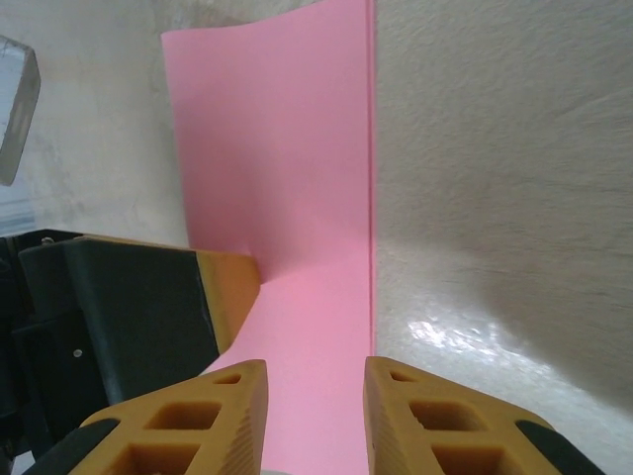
- The spot at pixel (564,399) vs the spot at pixel (188,323): is the first one nearer the camera? Reply YES or NO.
- YES
- Camera-to-spot at pixel (354,30) range? Answer in a sentence.
- The spot at pixel (354,30) is at a depth of 10.7 centimeters.
- I'd like the distance from the camera to the spot at pixel (96,266). Answer in a sentence.
- The scene depth at the spot at pixel (96,266) is 10.8 centimeters.
- I'd like the distance from the camera to the spot at pixel (411,385). Answer in a sentence.
- Along the camera's viewing axis, the spot at pixel (411,385) is 7.6 centimeters out.
- the spot at pixel (584,35) further from lens than the spot at pixel (325,435)
Reply YES or NO.
- NO
- Distance of the spot at pixel (325,435) relative to the spot at pixel (96,266)? Answer in a sentence.
- The actual distance between the spot at pixel (96,266) and the spot at pixel (325,435) is close to 11.6 centimeters.
- How far apart are the spot at pixel (584,35) and the spot at pixel (188,323) in real space, point to point? Answer in a sentence.
- Measured in 3D, the distance from the spot at pixel (584,35) to the spot at pixel (188,323) is 12.2 centimeters.
